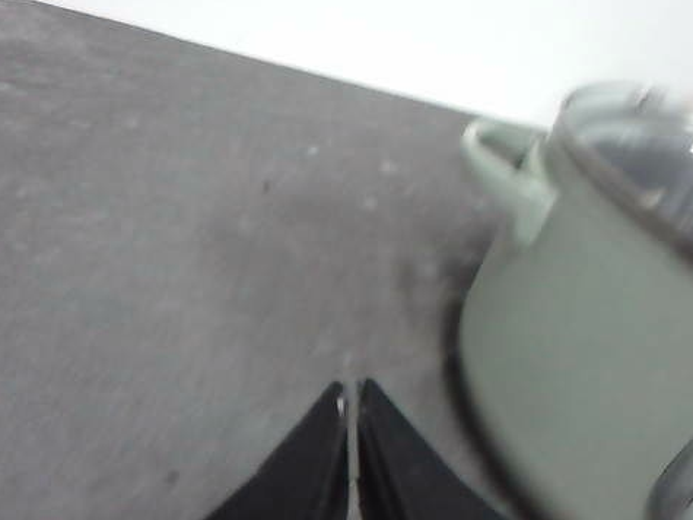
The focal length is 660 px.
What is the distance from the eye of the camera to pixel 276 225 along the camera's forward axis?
439 mm

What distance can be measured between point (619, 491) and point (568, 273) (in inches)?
3.10

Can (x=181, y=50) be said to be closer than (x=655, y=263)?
No

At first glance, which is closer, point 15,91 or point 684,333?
point 684,333

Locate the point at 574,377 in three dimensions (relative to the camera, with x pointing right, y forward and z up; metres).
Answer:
(0.085, 0.246, -0.044)

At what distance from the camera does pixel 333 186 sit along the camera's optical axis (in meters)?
0.509

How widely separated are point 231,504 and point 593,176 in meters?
0.202

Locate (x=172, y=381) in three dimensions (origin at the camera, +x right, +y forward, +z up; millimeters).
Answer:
(-78, 303, -55)

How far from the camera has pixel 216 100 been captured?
0.596m

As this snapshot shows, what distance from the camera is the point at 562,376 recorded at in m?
0.252

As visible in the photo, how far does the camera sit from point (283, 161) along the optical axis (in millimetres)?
524

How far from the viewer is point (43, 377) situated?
0.288 m

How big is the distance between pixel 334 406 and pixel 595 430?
15.8 centimetres

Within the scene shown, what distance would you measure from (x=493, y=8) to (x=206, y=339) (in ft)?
1.684

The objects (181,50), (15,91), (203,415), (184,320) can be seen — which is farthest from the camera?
(181,50)

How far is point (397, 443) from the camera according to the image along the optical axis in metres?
0.102

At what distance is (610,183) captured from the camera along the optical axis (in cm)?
23.9

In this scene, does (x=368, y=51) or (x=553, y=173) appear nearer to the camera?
(x=553, y=173)

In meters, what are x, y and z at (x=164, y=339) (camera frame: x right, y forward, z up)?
(-0.088, 0.325, -0.038)

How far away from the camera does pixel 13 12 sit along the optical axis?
2.149 feet

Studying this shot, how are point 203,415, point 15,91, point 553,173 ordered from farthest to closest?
point 15,91 > point 203,415 > point 553,173

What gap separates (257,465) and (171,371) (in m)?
0.063

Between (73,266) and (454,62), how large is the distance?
0.498 metres
